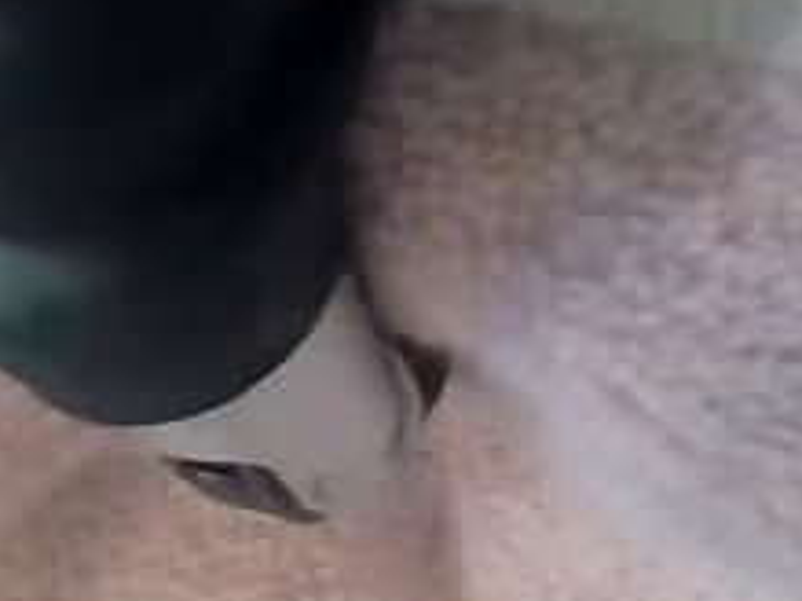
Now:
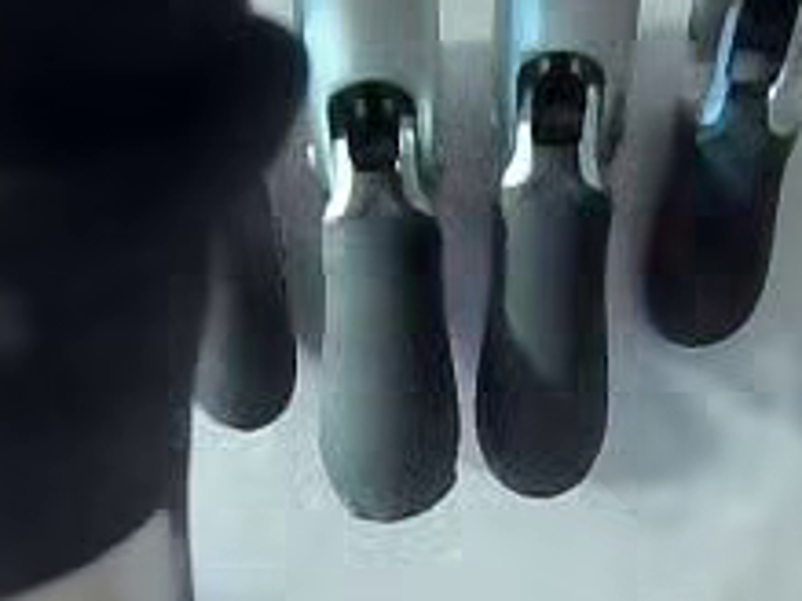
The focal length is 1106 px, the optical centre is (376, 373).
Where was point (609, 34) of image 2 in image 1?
moved
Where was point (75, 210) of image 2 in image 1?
on the gripper
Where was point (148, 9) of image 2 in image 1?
on the gripper
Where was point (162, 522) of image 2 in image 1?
on the gripper
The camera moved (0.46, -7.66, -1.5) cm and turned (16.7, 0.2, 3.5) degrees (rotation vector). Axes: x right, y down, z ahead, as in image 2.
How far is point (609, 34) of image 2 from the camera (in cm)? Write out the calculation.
In image 1: it moved, so can't triangulate
Estimated depth ≈ 11.3 cm
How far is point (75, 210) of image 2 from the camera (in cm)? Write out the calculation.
In image 1: it moves with the camera, so can't triangulate
Estimated depth ≈ 4.9 cm
